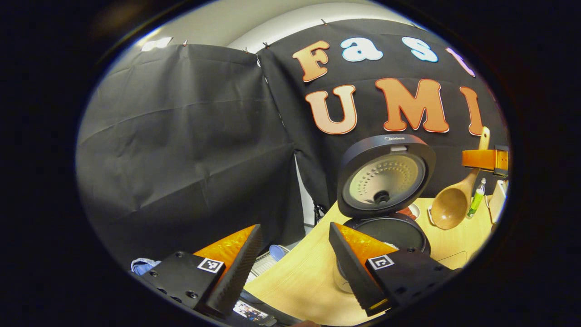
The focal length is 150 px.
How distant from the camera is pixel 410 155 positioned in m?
0.202

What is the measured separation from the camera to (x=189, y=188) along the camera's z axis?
1.548 ft

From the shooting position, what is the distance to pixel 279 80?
918 millimetres

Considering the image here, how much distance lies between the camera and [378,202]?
30.7 centimetres

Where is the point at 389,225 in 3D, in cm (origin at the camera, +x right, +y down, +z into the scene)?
(28.3, 19.4, 31.1)

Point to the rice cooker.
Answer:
(386, 200)

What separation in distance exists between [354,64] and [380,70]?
0.150 m

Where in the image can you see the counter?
(299, 282)

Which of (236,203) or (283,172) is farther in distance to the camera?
(283,172)

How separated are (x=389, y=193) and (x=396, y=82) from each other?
603 mm

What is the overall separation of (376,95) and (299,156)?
0.730 m

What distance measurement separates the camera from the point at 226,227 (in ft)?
2.111

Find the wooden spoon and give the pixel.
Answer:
(449,207)

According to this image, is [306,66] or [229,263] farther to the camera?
[306,66]

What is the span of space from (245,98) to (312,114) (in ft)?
1.508

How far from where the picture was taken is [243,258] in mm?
81

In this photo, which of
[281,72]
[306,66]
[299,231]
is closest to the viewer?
[306,66]

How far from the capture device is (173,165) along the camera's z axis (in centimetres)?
43.5

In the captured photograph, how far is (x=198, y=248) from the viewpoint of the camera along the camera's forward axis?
503 mm

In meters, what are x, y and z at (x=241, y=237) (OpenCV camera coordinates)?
(-0.044, 0.073, 0.109)
